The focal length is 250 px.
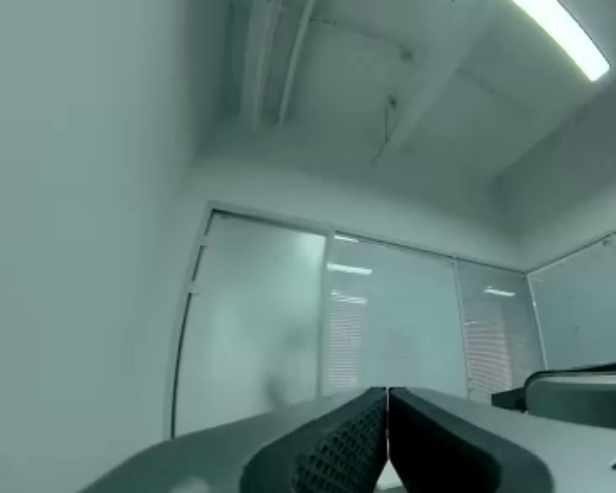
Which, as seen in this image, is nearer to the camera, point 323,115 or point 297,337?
point 297,337

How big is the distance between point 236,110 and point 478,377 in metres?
3.411

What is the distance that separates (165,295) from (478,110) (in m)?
3.188

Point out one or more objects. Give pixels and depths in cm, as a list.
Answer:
- door [260, 342]: 166.1 cm

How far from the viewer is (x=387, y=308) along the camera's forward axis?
1.909 meters

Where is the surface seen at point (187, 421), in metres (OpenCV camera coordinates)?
(-0.792, 1.031, 1.370)

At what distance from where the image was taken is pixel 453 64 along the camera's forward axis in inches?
62.43

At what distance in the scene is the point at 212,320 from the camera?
65.52 inches

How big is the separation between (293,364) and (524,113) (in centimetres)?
326.4

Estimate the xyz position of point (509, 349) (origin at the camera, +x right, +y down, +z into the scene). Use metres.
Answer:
(1.992, 1.058, 1.922)

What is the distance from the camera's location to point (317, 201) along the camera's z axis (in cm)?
218.8

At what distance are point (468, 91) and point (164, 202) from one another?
9.025 feet

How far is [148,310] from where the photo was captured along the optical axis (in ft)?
5.160

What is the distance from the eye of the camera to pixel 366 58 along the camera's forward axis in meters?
1.923

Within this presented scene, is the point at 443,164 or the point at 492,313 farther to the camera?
the point at 443,164

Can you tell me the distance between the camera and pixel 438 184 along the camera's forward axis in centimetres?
265.0

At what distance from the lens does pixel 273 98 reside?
233.6 centimetres

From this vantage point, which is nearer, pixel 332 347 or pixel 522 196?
pixel 332 347
